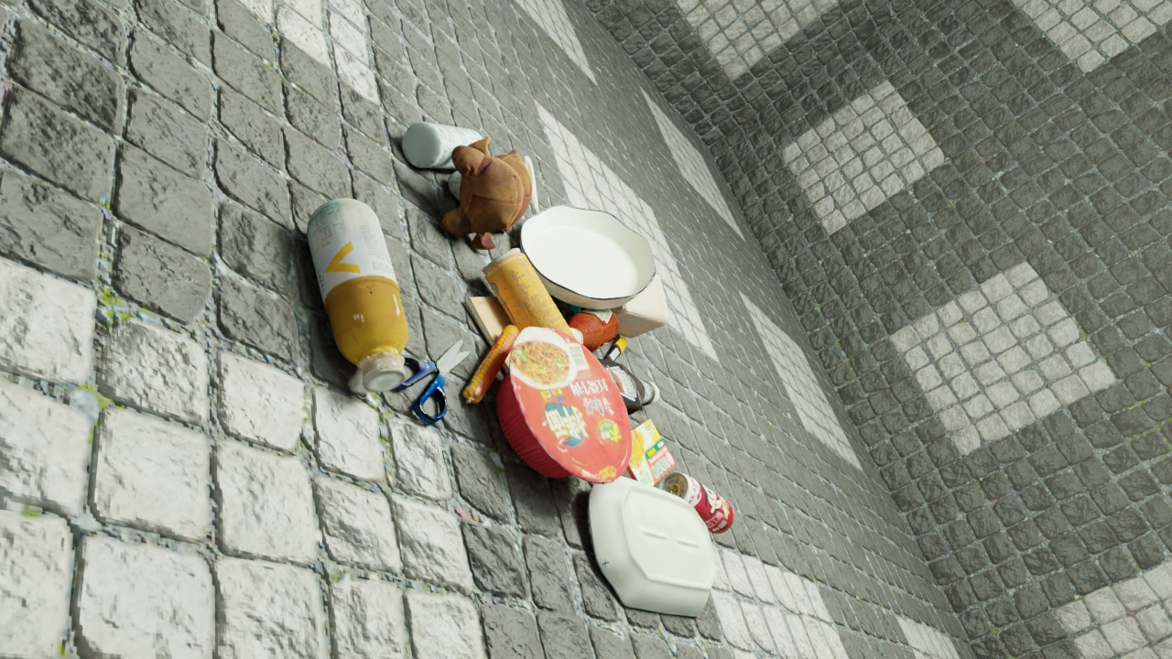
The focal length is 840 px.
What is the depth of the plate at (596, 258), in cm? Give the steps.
Opposite edges: (522, 250), (652, 251)
Actual size ≈ 19.1 cm
Size in the image = √((652 − 522)² + (251 − 250)²) = 130 px
Depth = focal length × actual size / size in the image = 840 × 19.1 / 130 = 123.4 cm
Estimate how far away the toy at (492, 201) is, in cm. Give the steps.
Opposite edges: (487, 138), (487, 250)
Actual size ≈ 14.9 cm
Size in the image = 250 − 138 = 112 px
Depth = focal length × actual size / size in the image = 840 × 14.9 / 112 = 111.8 cm
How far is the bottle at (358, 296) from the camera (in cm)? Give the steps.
Opposite edges: (336, 198), (386, 391)
Actual size ≈ 18.1 cm
Size in the image = √((386 − 336)² + (391 − 198)²) = 199 px
Depth = focal length × actual size / size in the image = 840 × 18.1 / 199 = 76.4 cm
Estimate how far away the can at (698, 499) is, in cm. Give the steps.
Opposite edges: (668, 473), (730, 527)
Actual size ≈ 11.7 cm
Size in the image = √((730 − 668)² + (527 − 473)²) = 82 px
Depth = focal length × actual size / size in the image = 840 × 11.7 / 82 = 119.9 cm
